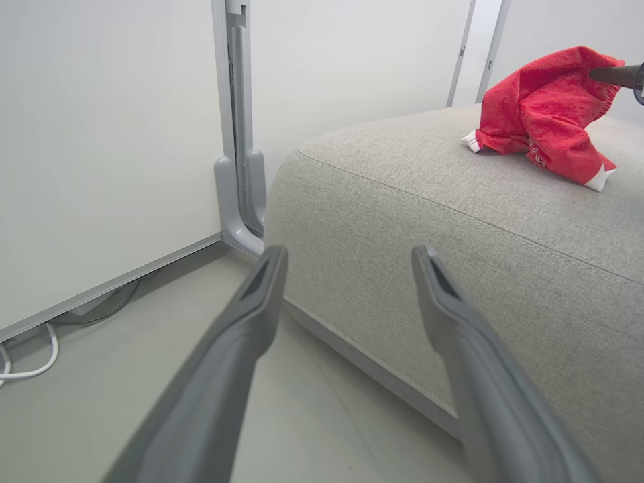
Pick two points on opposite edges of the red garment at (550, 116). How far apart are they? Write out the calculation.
True span ≈ 12.7 cm
Edges: (535, 164), (573, 47)
Apparent span = √((573 − 535)² + (164 − 47)²) = 123 px
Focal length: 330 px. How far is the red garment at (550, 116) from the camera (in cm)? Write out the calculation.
Depth = focal length × true span / apparent span = 330 × 12.7 / 123 = 34.1 cm
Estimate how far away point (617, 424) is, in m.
0.252
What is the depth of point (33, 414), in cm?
41.5
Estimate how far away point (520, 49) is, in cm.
126.5
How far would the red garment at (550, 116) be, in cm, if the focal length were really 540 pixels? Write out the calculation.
Depth = focal length × true span / apparent span = 540 × 12.7 / 123 = 55.8 cm
